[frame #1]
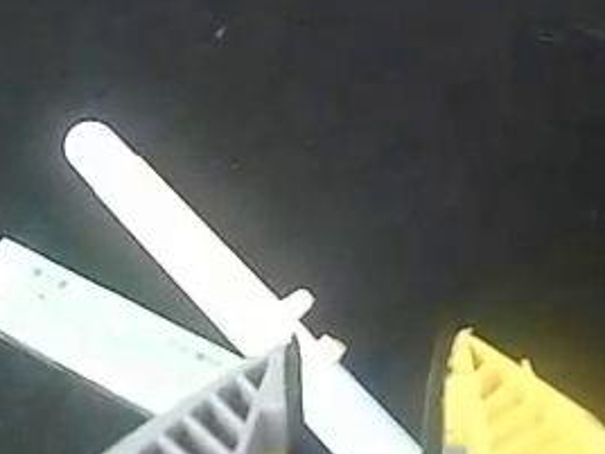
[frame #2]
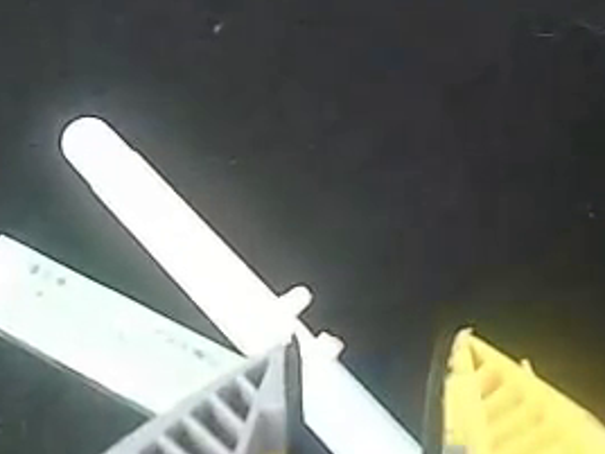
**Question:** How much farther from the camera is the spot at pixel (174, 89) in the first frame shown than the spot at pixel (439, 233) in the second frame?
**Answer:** 0.037 metres.

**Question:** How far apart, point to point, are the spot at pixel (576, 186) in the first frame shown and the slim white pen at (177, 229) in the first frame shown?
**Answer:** Approx. 0.087 metres.

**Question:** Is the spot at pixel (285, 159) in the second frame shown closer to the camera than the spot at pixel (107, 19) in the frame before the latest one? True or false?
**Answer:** True.

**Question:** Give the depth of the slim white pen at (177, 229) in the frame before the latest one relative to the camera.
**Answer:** Approx. 0.227 metres.

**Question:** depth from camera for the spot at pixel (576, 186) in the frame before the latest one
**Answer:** Approx. 0.215 metres.

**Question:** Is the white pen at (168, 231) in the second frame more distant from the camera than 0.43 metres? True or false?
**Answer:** False.

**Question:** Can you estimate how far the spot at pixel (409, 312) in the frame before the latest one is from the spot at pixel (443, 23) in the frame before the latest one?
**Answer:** Approx. 0.077 metres.

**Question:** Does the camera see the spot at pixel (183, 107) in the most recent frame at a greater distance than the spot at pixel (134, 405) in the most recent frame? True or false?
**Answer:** True.

